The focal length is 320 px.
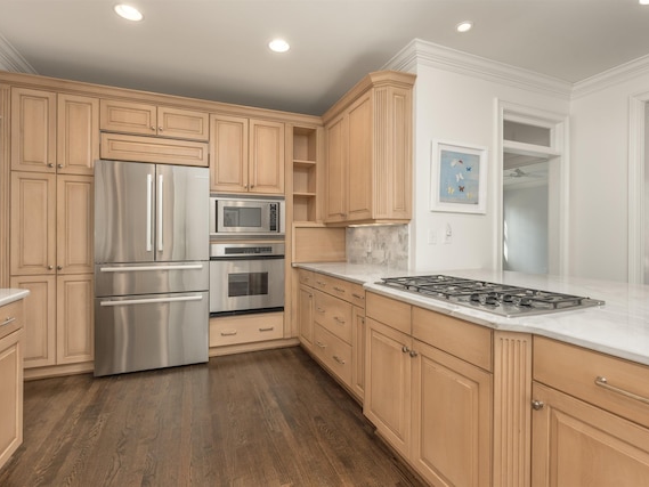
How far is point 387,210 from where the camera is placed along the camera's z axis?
102 inches

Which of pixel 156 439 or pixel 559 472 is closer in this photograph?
pixel 559 472

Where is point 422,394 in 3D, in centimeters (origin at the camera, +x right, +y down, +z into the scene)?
(46, 72, 153)

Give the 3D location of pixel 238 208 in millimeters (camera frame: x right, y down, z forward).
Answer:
(-890, -365, 3285)

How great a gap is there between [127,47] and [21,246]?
1.88m

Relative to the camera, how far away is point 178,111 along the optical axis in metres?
3.07

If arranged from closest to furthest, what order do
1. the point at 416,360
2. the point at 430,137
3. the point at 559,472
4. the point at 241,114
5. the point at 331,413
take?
1. the point at 559,472
2. the point at 416,360
3. the point at 331,413
4. the point at 430,137
5. the point at 241,114

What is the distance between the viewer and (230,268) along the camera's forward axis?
324 centimetres

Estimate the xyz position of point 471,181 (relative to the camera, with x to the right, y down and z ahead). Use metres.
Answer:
(1.27, -0.53, 2.79)

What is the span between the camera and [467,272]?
259 centimetres

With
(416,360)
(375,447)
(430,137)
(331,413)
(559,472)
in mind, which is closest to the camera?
(559,472)

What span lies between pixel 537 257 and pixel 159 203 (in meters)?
6.28

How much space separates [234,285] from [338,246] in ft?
4.21

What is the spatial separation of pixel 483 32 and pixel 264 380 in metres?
3.24

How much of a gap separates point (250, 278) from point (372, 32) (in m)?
2.44

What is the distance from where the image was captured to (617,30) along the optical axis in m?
2.38

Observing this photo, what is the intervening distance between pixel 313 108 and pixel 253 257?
6.55 feet

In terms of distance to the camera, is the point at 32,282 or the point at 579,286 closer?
the point at 579,286

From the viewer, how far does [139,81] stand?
124 inches

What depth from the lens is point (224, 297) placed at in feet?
10.5

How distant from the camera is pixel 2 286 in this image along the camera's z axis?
8.45ft

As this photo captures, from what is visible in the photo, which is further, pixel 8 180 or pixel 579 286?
pixel 8 180

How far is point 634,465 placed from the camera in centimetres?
86
